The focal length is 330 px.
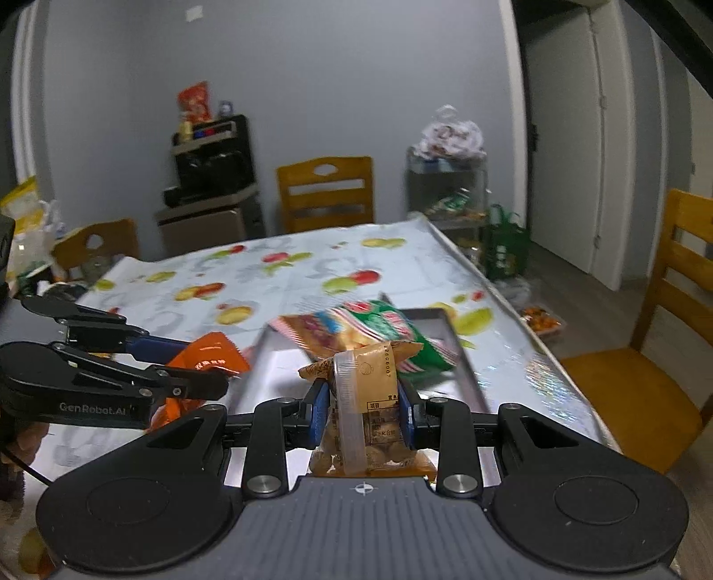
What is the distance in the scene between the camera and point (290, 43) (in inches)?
46.39

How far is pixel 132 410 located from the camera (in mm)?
122

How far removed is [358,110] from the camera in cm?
135.7

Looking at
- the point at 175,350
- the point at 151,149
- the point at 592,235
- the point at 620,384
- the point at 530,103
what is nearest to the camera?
the point at 175,350

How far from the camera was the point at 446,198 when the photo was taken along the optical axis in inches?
57.52

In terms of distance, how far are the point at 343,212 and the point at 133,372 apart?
1449mm

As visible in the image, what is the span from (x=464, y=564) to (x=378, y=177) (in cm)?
161.7

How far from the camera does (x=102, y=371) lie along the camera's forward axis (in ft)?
0.408

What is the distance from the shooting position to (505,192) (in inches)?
61.62

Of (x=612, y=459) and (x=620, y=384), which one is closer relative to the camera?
(x=612, y=459)

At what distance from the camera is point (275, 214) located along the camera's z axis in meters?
1.575

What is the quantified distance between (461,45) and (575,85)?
116.3 centimetres

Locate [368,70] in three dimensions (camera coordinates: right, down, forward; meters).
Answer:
(0.023, -1.091, 1.264)

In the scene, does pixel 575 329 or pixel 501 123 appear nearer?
pixel 501 123

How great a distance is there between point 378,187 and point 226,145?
75.8cm

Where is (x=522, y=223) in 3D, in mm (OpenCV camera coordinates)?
(830, -428, 1562)

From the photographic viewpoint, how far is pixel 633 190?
1513 mm

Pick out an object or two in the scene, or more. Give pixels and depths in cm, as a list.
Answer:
- orange packet [210,357]: 20.0 cm
- tray [464,357]: 26.5 cm
